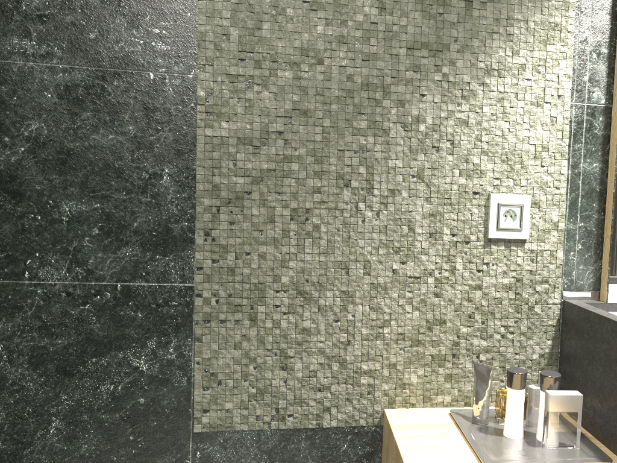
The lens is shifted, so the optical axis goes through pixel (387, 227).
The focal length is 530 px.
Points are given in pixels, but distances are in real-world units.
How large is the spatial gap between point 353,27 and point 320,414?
42.1 inches

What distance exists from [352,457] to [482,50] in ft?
3.98

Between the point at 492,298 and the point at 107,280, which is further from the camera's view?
the point at 492,298

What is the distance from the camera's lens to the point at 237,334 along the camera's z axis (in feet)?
4.68

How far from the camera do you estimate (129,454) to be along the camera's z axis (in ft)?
4.61

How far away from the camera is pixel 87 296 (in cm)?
137

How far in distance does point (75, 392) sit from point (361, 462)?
2.59ft

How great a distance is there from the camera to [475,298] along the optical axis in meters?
1.52

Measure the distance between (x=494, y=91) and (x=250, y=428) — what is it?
1163 mm

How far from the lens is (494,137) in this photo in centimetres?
150

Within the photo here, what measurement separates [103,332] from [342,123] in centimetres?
84

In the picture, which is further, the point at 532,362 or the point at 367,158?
the point at 532,362

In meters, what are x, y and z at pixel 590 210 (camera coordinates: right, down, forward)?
(0.60, -0.05, 1.57)

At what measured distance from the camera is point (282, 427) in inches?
57.5

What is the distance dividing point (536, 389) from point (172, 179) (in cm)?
856

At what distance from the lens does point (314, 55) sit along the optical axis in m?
1.42

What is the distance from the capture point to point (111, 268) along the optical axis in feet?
4.50

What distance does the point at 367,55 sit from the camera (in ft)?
4.71

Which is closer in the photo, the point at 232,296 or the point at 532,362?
the point at 232,296

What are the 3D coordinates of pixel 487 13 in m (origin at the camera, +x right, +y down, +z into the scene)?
(0.28, -0.60, 1.48)

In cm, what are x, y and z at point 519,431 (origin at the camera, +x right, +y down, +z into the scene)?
(33, 52, 134)
